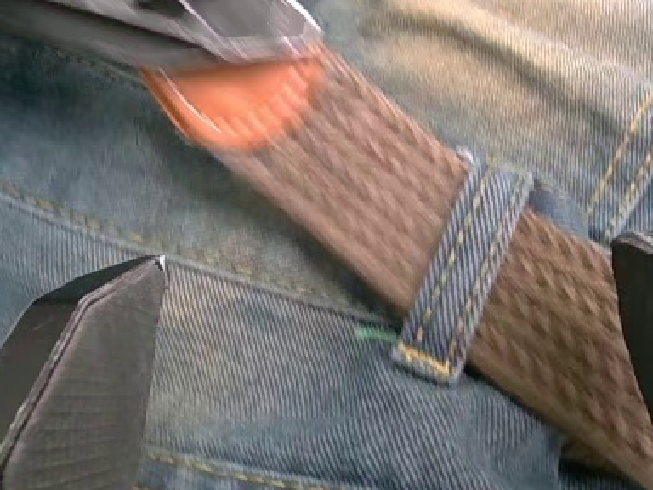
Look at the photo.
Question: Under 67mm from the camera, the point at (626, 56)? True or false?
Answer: false

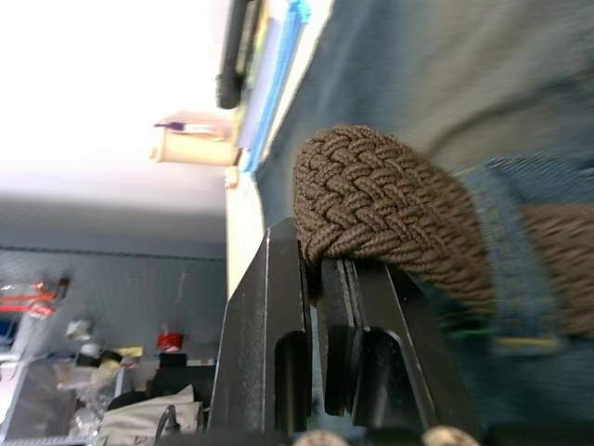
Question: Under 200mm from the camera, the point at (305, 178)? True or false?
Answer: true

